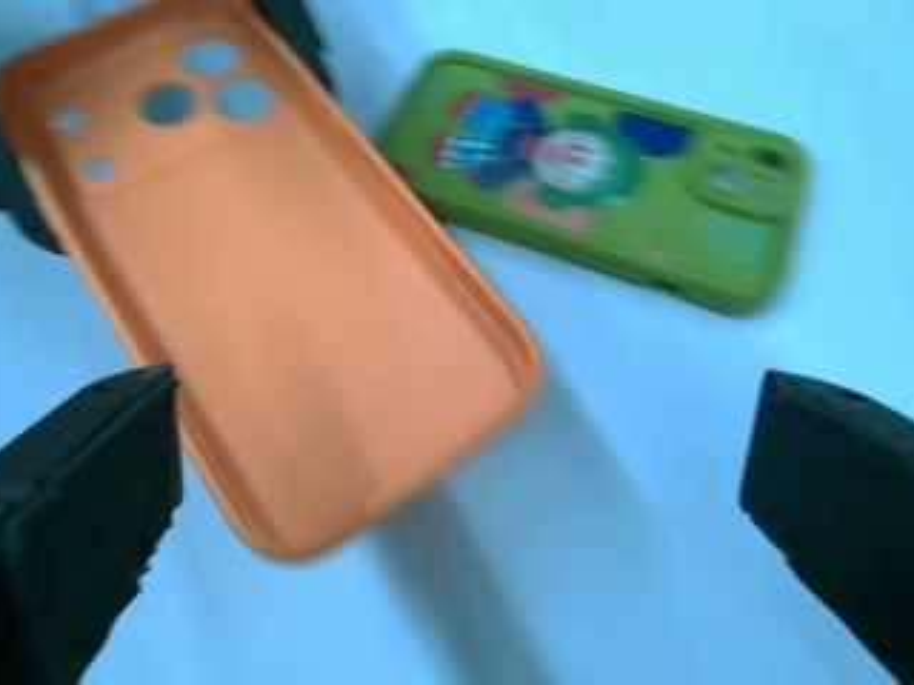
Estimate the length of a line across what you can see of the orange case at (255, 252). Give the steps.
Real span ≈ 7.7 cm
Opposite edges: (117, 336), (391, 171)
Span in the image = √((391 - 117)² + (336 - 171)²) = 320 px
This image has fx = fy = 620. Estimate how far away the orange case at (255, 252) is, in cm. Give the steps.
Depth = focal length · real span / span in the image = 620 · 7.7 / 320 = 14.9 cm
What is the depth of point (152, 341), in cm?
15.0
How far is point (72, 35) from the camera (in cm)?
17.1
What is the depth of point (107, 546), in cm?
6.8
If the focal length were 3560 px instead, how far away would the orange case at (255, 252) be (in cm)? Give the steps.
Depth = focal length · real span / span in the image = 3560 · 7.7 / 320 = 85.7 cm
